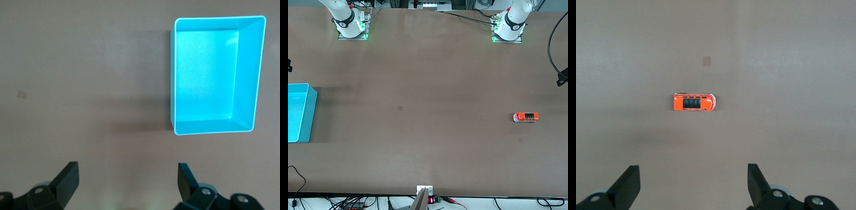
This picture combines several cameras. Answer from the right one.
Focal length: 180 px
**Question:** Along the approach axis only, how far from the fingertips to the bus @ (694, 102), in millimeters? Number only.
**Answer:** 359

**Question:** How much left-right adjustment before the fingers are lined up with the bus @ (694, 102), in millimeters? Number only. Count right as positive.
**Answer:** -25

